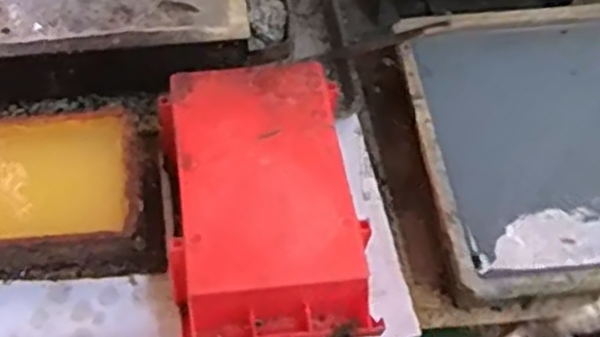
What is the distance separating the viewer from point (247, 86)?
25.44 inches

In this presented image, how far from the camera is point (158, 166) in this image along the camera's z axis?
0.726 meters

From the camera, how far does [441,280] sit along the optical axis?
2.329ft

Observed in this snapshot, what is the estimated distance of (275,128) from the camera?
2.051 feet

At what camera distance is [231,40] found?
2.353 ft

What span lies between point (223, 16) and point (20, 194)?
0.254 meters

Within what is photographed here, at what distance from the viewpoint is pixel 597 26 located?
2.597 ft

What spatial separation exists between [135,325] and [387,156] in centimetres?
31.1

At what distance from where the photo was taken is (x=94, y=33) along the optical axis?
70.7cm

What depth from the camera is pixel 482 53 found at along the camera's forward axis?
78.9cm

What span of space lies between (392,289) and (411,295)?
0.026 meters

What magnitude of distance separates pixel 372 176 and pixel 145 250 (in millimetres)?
230

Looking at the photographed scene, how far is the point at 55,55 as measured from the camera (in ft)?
2.262

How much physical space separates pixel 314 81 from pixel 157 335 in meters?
0.257

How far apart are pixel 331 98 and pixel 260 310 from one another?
0.631 ft

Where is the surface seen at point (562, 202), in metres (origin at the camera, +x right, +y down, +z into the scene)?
(0.245, 0.032, 0.747)

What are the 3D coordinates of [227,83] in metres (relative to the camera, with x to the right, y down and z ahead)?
(-0.064, -0.074, 0.647)

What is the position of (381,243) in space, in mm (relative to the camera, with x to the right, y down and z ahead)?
(71, 67, 693)
